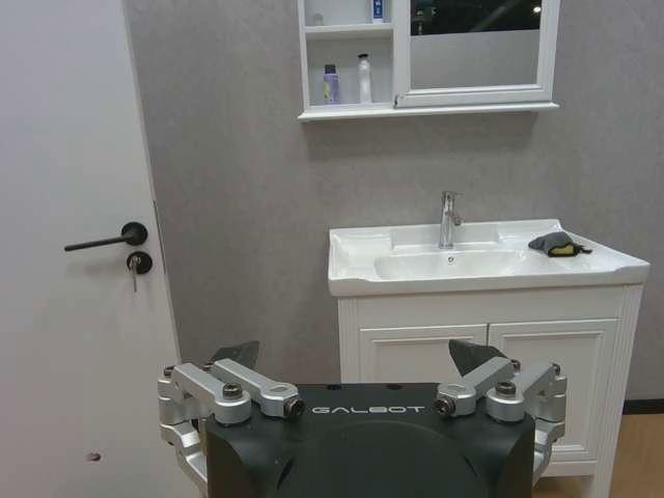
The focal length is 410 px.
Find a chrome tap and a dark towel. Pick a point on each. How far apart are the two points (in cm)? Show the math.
Chrome tap: pixel (450, 220), depth ≈ 135.5 cm
Dark towel: pixel (556, 244), depth ≈ 123.1 cm
Gap in the image plane ≈ 29.8 cm
Depth gap = 135.5 - 123.1 = 12.4 cm
Distance = √(gap in the image plane² + depth gap²) = √(29.8² + 12.4²) = 32.3 cm
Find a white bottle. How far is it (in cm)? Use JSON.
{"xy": [365, 67], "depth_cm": 125.5}
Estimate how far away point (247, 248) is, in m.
1.47
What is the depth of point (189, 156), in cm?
138.6
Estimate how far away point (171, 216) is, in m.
1.44
